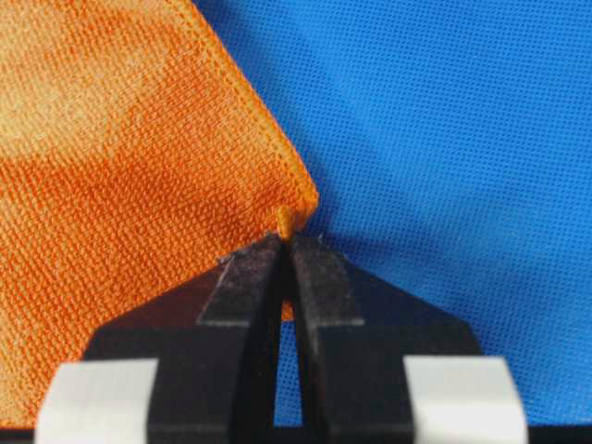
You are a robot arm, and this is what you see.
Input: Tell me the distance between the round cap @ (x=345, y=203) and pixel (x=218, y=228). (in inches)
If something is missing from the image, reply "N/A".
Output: N/A
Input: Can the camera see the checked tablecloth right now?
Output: No.
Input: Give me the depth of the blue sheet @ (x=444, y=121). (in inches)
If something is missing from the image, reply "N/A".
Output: Roughly 7.0 in.
